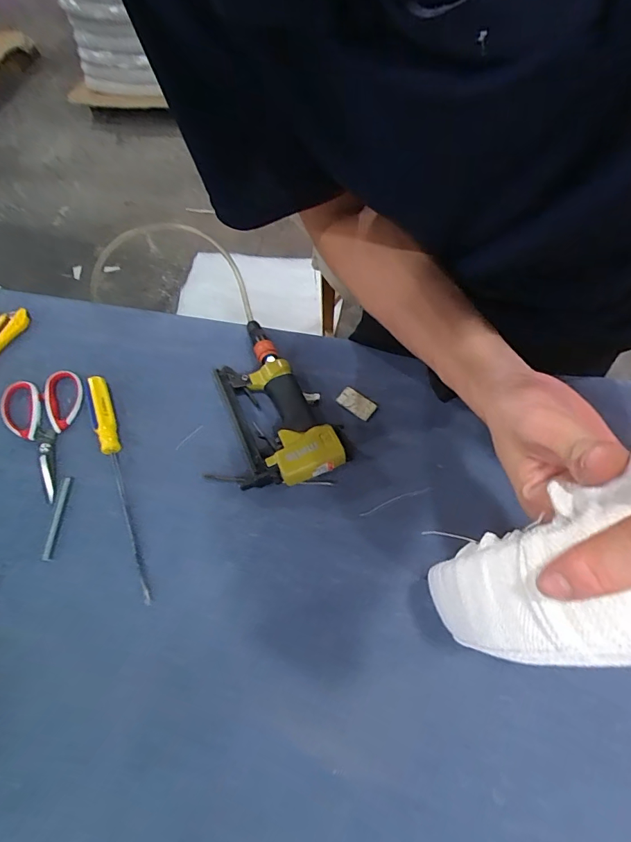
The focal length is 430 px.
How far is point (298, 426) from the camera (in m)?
0.565
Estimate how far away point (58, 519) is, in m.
0.537
